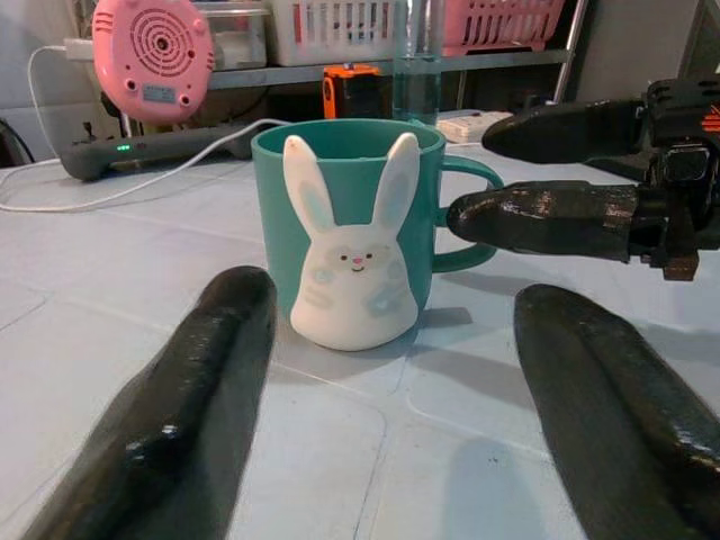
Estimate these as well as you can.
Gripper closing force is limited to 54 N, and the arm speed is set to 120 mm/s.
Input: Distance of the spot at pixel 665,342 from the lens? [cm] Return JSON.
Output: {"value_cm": 22.2}
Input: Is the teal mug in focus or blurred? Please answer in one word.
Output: Focused
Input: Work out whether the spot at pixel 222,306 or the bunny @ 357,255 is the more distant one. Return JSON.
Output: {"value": "bunny @ 357,255"}
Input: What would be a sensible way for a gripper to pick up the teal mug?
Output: The gripper should hold the mug gently but firmly by its handle or around its body, keeping it upright.
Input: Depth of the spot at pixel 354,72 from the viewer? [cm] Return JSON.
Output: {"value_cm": 56.0}
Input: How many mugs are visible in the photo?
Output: One mug
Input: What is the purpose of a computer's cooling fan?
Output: A cooling fan moves air through the computer to carry heat away from its components.
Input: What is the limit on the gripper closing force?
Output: The gripper closing force is limited to 54 N.
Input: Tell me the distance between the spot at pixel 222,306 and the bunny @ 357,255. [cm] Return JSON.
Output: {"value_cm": 10.4}
